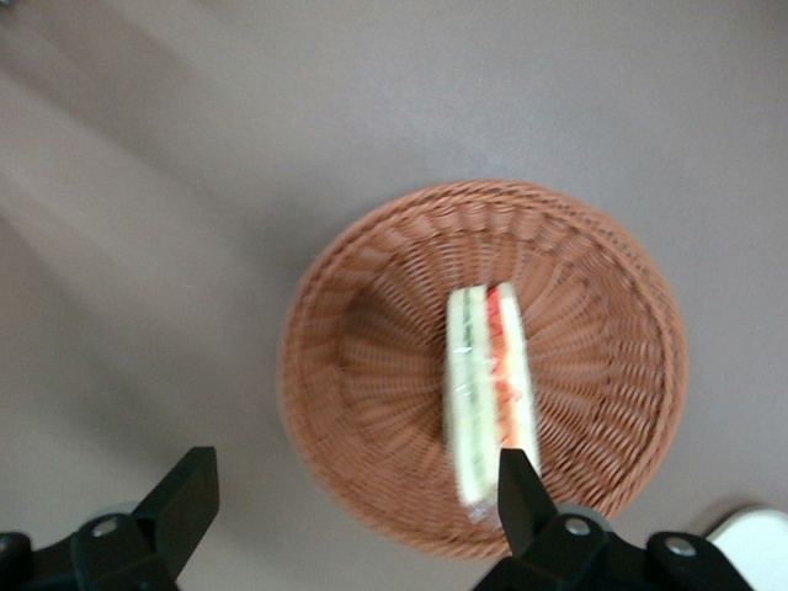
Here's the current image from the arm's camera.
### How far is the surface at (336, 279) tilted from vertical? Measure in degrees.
31

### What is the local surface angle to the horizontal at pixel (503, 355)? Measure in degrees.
41

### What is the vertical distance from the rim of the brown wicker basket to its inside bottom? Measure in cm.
5

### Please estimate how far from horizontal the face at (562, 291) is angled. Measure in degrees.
3

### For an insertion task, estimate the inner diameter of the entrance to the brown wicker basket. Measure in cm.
27

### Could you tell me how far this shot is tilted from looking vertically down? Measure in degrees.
12

